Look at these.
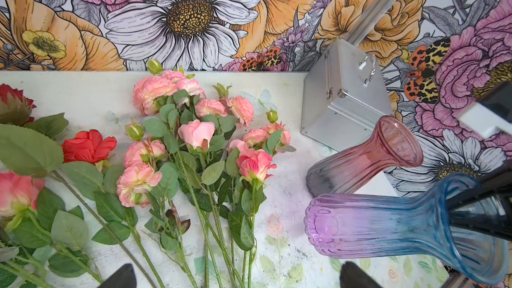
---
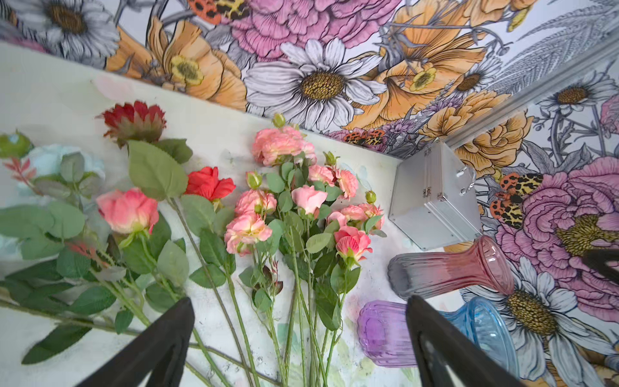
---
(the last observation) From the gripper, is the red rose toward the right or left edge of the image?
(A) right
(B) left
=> (B)
